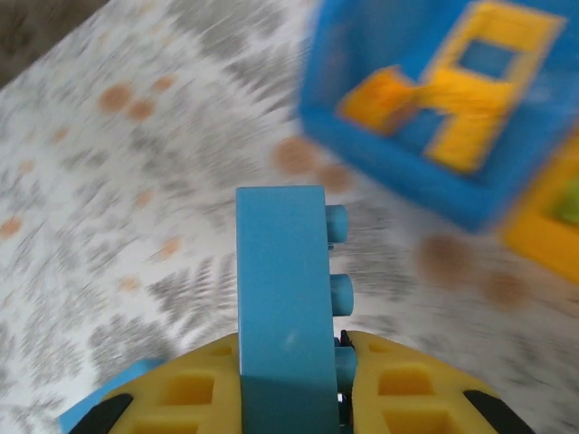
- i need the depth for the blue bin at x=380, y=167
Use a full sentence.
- The blue bin at x=380, y=167 has a depth from the camera of 24.2 cm.
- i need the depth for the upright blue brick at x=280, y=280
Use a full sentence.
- The upright blue brick at x=280, y=280 has a depth from the camera of 6.9 cm.
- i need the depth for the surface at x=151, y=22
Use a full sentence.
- The surface at x=151, y=22 has a depth from the camera of 41.9 cm.
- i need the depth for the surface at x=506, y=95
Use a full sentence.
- The surface at x=506, y=95 has a depth from the camera of 25.8 cm.
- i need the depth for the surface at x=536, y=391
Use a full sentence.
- The surface at x=536, y=391 has a depth from the camera of 21.1 cm.
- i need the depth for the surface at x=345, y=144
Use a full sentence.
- The surface at x=345, y=144 has a depth from the camera of 24.7 cm.
